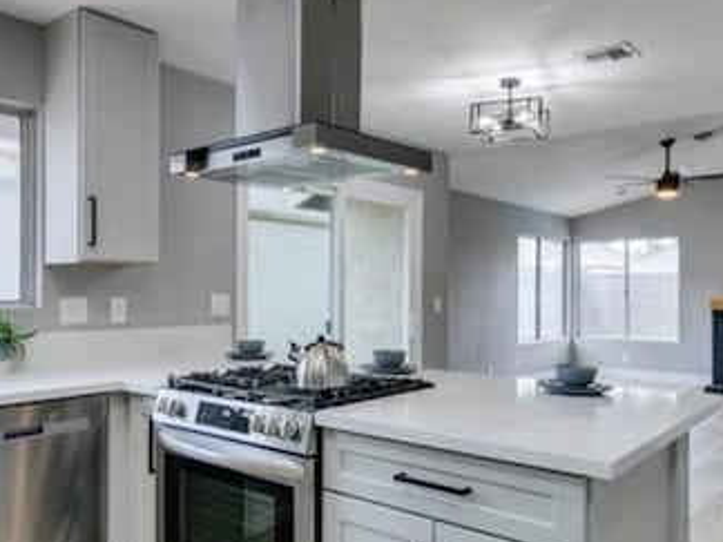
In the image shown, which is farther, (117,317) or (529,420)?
(117,317)

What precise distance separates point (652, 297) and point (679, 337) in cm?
70

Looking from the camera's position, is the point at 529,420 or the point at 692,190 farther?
the point at 692,190

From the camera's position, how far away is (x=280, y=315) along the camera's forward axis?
424cm

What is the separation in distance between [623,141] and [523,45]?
383 cm

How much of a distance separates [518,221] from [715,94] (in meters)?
5.17

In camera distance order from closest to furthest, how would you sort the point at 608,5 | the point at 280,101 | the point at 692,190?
the point at 280,101, the point at 608,5, the point at 692,190

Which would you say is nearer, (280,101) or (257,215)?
(280,101)

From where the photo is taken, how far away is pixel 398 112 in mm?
4462

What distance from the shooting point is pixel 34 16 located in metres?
2.95

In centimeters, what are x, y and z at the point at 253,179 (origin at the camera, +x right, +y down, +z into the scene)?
(-43, -36, 263)

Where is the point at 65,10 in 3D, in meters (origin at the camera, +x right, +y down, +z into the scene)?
(-1.29, -1.14, 2.88)

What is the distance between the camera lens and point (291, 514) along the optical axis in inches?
76.9

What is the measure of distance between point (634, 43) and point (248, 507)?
2.74m

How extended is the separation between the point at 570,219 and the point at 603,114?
6.32m

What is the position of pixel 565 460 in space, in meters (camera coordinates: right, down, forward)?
(0.44, 0.41, 1.41)

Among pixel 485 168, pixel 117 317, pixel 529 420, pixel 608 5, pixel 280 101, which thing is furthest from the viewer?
pixel 485 168

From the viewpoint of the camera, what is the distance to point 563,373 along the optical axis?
216cm

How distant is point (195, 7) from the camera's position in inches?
112

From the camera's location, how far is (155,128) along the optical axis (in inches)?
125

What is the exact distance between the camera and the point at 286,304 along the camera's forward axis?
4.30 meters

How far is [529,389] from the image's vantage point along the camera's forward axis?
2.27 m

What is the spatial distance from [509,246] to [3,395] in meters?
7.58
